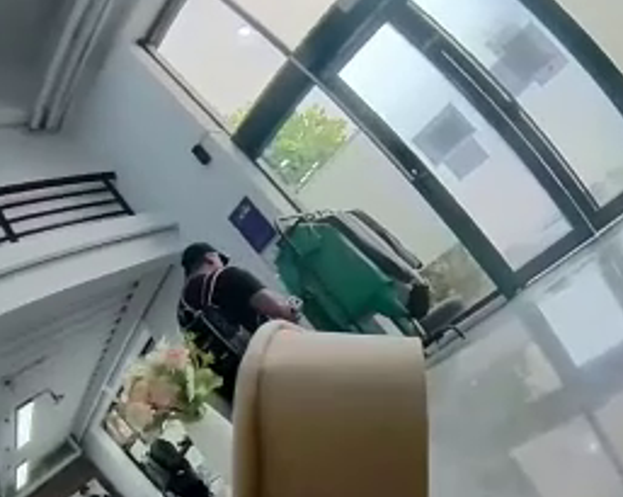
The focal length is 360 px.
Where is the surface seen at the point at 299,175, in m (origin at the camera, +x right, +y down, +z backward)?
(-0.105, -0.627, -3.219)

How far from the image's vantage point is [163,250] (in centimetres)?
328.1

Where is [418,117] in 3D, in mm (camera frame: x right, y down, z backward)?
(775, -996, -2706)

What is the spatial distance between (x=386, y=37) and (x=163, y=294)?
3160 millimetres

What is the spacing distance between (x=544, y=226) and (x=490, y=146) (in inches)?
27.21

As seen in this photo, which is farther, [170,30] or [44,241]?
[170,30]

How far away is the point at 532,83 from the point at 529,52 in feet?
0.744

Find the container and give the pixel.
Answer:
(328, 488)

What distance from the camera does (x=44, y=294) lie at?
7.438 feet

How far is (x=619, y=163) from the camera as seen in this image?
2.125 meters

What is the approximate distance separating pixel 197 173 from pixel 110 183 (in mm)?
1174

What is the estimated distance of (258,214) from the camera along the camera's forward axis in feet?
10.174

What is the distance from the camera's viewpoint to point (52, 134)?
3733 millimetres

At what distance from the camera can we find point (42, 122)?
12.019ft

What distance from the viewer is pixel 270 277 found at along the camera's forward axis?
315.9 centimetres

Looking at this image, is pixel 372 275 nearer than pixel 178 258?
Yes

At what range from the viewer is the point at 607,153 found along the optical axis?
2.156 m

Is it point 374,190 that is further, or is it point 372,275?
point 374,190
